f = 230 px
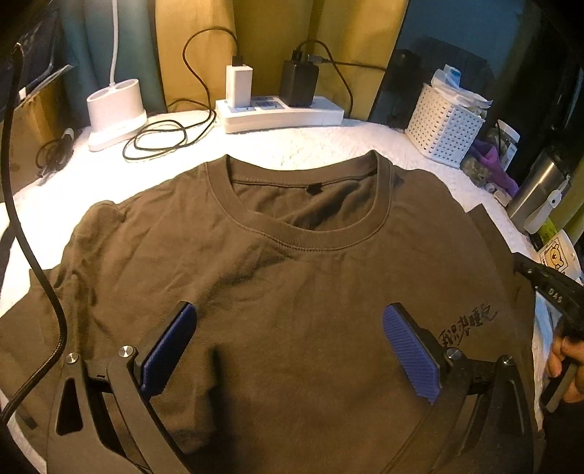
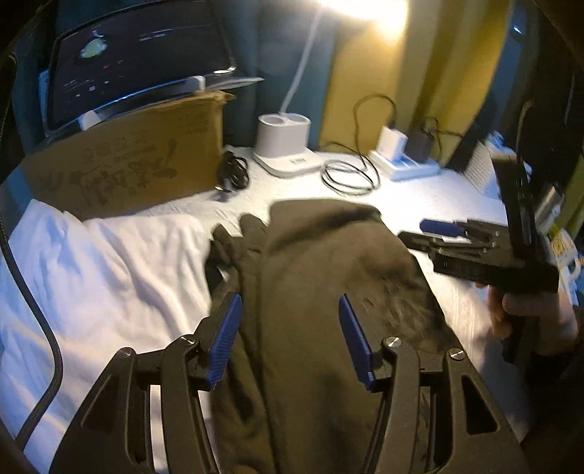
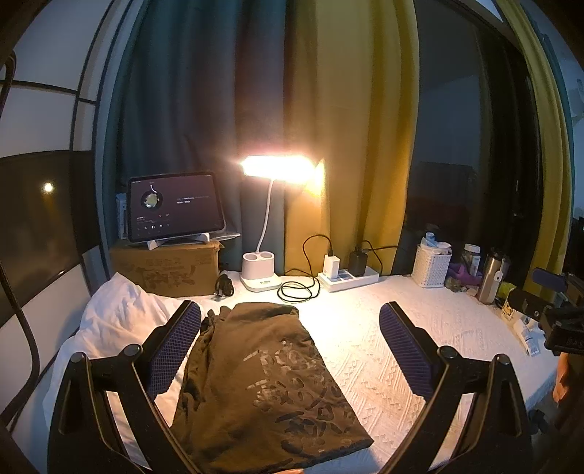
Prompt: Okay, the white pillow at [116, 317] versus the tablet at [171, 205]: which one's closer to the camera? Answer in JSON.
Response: {"value": "white pillow"}

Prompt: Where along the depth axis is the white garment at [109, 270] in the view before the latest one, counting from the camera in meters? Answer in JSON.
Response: {"value_m": 0.139}

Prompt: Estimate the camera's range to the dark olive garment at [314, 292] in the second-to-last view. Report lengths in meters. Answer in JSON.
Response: {"value_m": 0.171}

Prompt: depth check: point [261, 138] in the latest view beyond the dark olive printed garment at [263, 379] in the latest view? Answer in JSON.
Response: {"value": true}

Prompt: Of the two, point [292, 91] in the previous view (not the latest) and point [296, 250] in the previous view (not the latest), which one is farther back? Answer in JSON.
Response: {"value": "point [292, 91] in the previous view (not the latest)"}

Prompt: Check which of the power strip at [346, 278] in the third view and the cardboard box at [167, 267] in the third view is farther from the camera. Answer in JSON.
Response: {"value": "power strip"}

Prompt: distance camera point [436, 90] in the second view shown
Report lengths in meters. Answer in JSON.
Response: {"value_m": 0.319}

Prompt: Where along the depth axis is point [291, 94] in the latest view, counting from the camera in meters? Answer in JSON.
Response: {"value_m": 0.465}

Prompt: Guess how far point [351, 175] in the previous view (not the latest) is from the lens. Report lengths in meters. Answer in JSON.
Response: {"value_m": 0.364}

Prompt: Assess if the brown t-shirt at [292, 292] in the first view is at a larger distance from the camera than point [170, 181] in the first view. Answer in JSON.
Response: {"value": false}

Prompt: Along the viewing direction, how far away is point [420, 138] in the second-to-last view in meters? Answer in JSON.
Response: {"value_m": 0.368}

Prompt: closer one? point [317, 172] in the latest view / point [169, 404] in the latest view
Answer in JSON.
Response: {"value": "point [169, 404] in the latest view"}

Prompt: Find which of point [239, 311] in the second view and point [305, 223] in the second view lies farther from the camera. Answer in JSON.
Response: {"value": "point [305, 223] in the second view"}

